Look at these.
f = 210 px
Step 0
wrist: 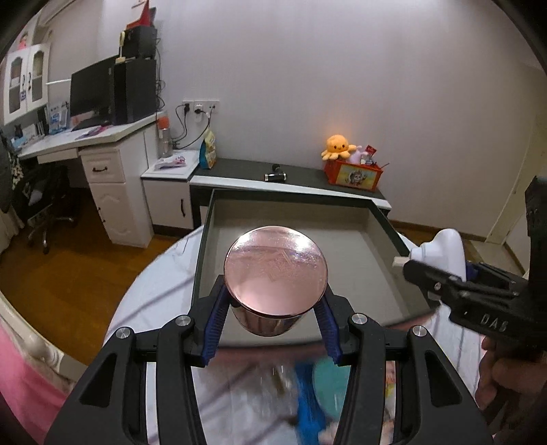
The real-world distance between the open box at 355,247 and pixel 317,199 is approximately 10.3 cm.
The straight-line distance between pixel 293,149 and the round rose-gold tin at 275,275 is 133.5 cm.
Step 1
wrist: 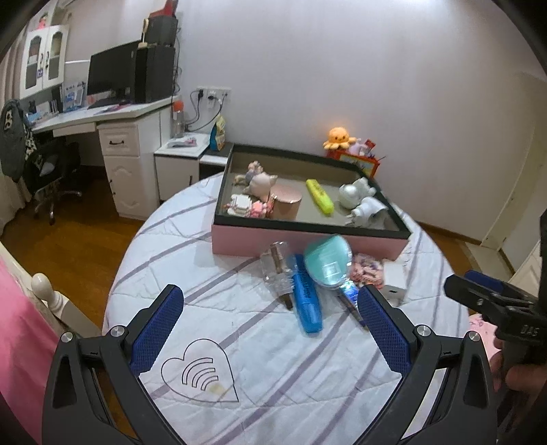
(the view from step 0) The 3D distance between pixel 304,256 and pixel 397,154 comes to 159.8 cm.
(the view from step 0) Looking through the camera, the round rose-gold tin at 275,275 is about 8.7 cm away.
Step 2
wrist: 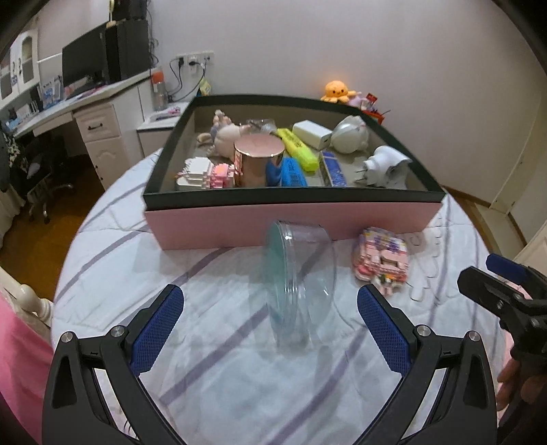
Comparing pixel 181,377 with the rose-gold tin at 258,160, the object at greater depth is the rose-gold tin at 258,160.
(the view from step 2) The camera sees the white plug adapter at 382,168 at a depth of 20.9 cm.
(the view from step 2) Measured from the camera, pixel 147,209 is 12.9 cm away.
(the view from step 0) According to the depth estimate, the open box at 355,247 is 33.1 cm from the camera.
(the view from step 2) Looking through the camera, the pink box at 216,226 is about 14.7 cm away.
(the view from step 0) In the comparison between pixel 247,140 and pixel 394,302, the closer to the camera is pixel 394,302.
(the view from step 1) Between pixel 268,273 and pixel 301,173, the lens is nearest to pixel 268,273.
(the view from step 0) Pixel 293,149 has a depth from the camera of 130.6 cm.
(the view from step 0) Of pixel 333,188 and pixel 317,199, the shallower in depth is pixel 317,199.
